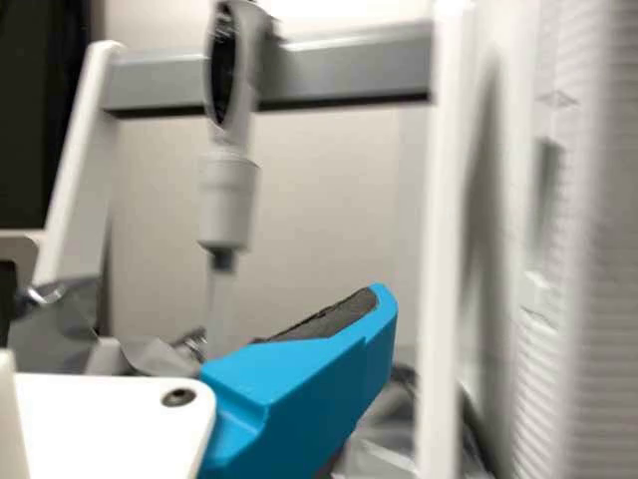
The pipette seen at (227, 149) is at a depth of 0.27 meters.
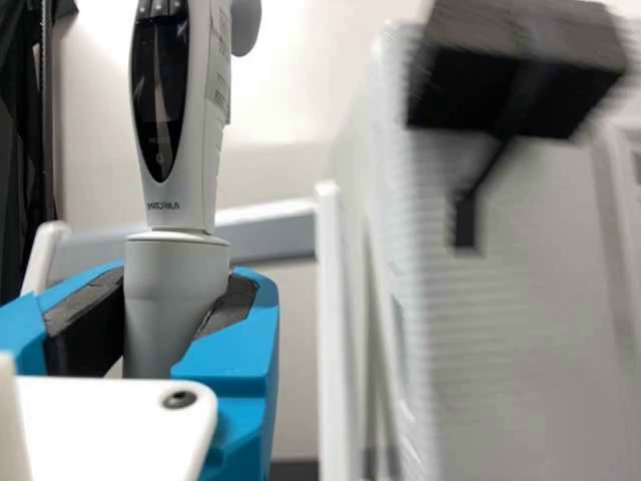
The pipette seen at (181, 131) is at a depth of 0.11 meters.
